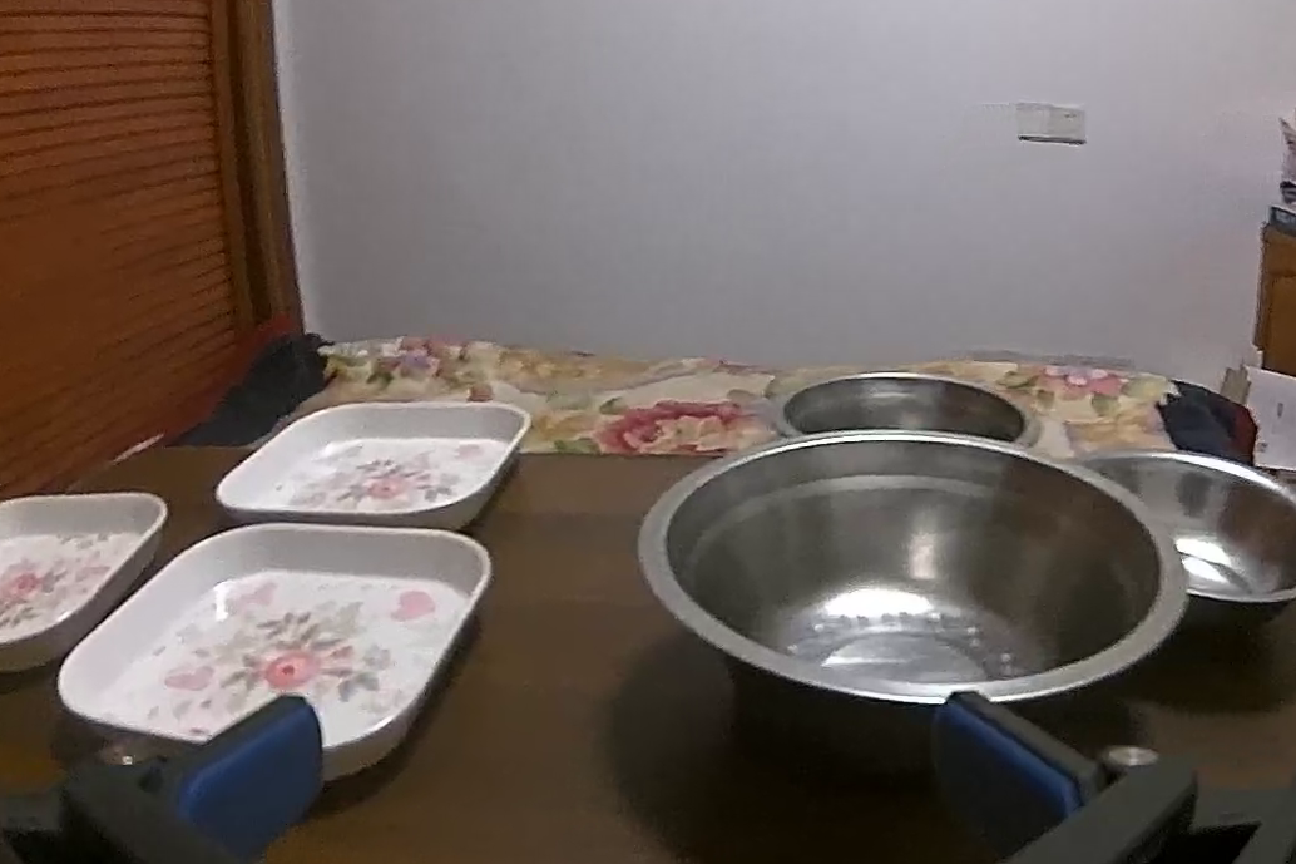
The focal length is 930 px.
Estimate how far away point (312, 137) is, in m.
2.362
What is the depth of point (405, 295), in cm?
248.3
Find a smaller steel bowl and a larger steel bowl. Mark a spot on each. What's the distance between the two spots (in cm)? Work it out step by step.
Smaller steel bowl: at (861, 400), depth ~ 47.6 cm
Larger steel bowl: at (854, 563), depth ~ 35.7 cm
Gap in the image plane ~ 8.1 cm
Depth gap = 47.6 - 35.7 = 11.9 cm
Distance = sqrt(gap in the image plane**2 + depth gap**2) = sqrt(8.1**2 + 11.9**2) = 14.4 cm
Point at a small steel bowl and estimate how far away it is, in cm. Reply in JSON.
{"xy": [1257, 547], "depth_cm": 33.9}
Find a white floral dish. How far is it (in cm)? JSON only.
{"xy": [346, 621], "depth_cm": 35.3}
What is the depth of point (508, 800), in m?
0.268
